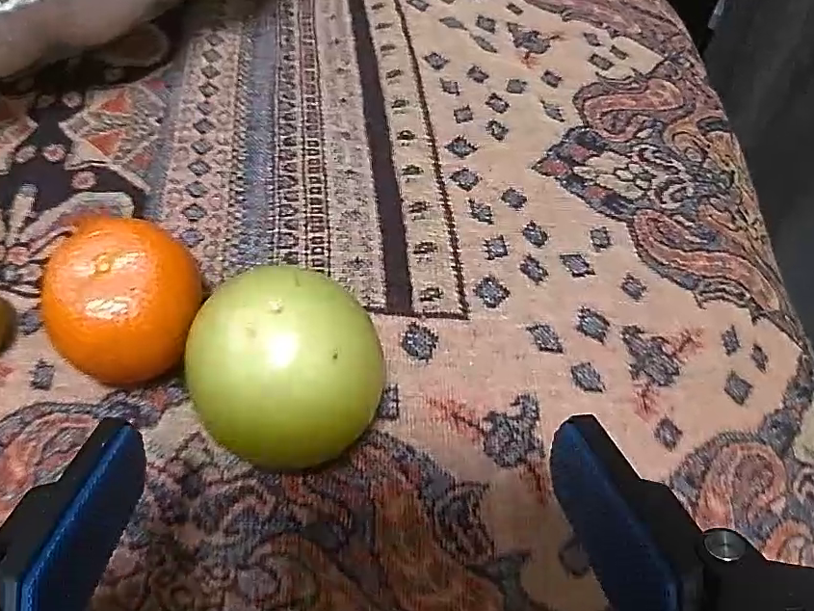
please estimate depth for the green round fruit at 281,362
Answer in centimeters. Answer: 12.4 cm
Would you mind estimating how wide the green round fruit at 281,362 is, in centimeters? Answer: 4.5 cm
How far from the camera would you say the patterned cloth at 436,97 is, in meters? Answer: 0.224 m
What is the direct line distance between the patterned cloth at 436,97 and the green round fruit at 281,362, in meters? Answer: 0.140 m
